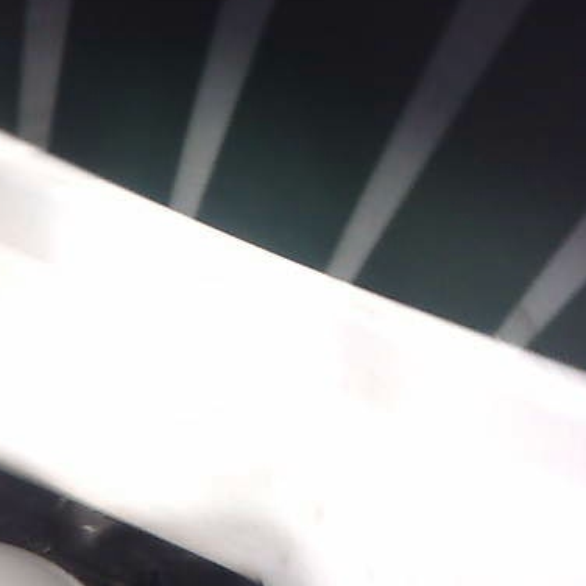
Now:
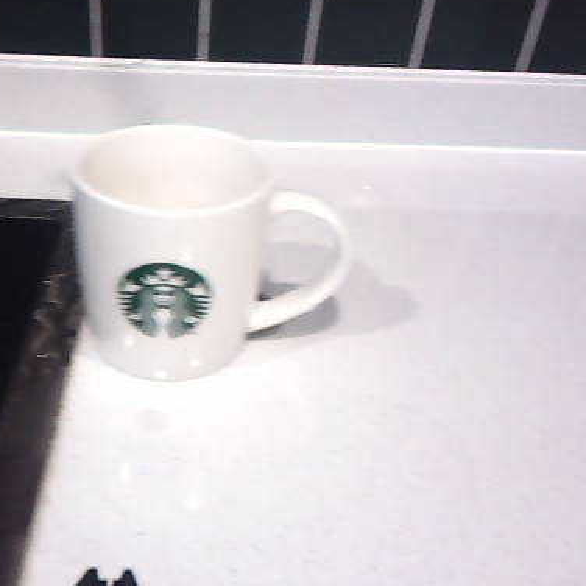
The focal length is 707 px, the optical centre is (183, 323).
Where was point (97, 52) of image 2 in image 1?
[341, 276]
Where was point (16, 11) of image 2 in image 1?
[239, 176]
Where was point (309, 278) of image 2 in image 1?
out of view
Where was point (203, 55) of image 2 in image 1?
[515, 338]
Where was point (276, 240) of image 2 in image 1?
out of view
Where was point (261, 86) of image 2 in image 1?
[584, 423]
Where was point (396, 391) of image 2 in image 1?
out of view
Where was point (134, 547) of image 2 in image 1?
out of view
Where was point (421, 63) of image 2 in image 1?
out of view
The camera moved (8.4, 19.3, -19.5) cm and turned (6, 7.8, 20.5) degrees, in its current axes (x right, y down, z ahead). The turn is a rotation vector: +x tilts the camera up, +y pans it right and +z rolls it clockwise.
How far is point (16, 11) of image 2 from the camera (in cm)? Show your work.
Match in image 1: (239, 176)
Lens distortion: small
Corrected for the turn = (239, 176) rotated by (-6, -7.8, -20.5) degrees = (103, 257)
Disparity in y = 257 - 11 = 246 px
Pixels from centre = 257 - 323 = -66 px
Depth = (focal length × move down - pixels from centre × move ahead) / disparity = (707 × 19.3 - (-66) × (-19.5)) / 246 = (13645.1 - 1287) / 246 = 12358.1 / 246 = 50.2 cm
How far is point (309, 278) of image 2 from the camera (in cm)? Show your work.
Match in image 1: out of view, so can't triangulate
Depth ≈ 40.1 cm
